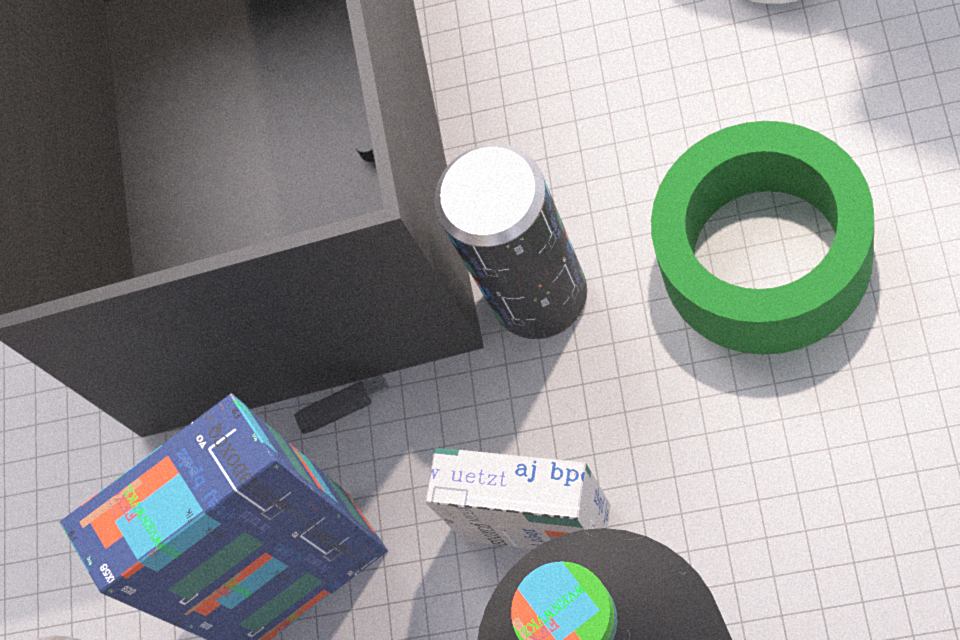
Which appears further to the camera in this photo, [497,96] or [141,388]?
[497,96]

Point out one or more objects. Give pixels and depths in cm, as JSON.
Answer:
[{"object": "box", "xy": [223, 530], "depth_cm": 67.4}]

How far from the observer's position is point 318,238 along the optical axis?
69.1 centimetres

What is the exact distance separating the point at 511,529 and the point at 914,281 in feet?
0.808

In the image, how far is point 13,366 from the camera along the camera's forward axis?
2.959ft

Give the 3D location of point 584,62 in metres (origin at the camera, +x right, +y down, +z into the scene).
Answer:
(0.060, -0.148, 0.890)

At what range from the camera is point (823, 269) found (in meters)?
0.762

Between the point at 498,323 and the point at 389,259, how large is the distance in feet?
0.448

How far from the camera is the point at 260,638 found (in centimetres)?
79.7

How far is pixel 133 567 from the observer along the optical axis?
650mm

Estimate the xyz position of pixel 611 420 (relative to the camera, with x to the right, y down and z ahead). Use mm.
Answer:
(69, 53, 809)

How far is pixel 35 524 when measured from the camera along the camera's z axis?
0.862 metres

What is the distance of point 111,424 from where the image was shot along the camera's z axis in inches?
34.41

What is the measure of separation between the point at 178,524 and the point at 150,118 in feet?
1.191

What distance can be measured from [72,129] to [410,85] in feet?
0.645

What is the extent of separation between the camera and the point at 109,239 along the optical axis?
0.879m

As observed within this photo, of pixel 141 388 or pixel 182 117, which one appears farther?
pixel 182 117

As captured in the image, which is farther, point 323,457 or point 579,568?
point 323,457
